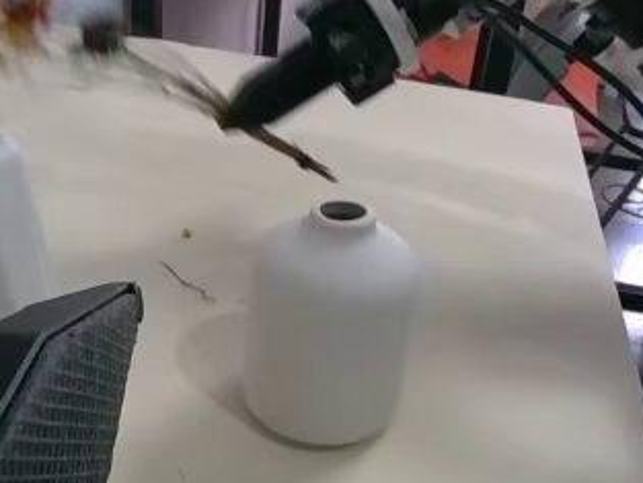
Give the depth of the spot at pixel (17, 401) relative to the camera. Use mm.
About 69 mm from the camera.

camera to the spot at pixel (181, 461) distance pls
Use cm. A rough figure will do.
Maybe 33 cm.

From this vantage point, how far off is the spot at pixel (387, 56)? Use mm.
Approximately 428 mm.

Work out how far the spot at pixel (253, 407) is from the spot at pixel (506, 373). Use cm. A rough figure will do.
Looks like 13 cm.

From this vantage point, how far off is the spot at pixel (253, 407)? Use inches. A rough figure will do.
The spot at pixel (253, 407) sits about 14 in away.

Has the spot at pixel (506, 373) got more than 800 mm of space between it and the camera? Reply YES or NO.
NO

